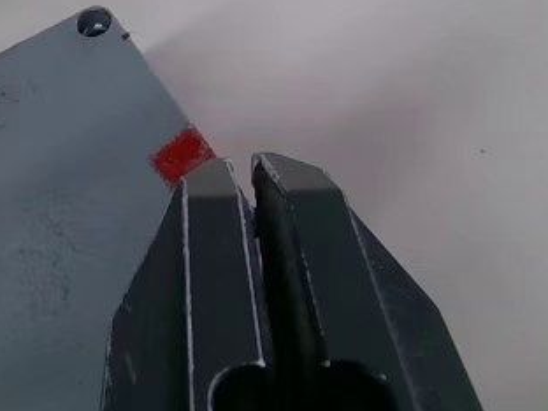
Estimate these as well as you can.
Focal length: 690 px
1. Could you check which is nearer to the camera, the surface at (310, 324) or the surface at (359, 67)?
surface at (310, 324)
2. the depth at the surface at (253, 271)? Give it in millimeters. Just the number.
71
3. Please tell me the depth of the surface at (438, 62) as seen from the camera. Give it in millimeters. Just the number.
193
